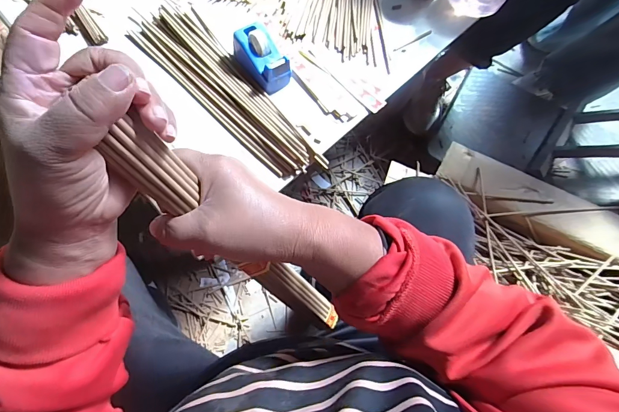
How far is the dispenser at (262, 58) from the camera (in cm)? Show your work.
Edges: (240, 28), (282, 88)
Real span ≈ 11.2 cm
Apparent span = sqrt((282 - 240)^2 + (88 - 28)^2) = 73 px
Focal length ≈ 340 px
Distance = focal length * real span / apparent span = 340 * 11.2 / 73 = 52.2 cm
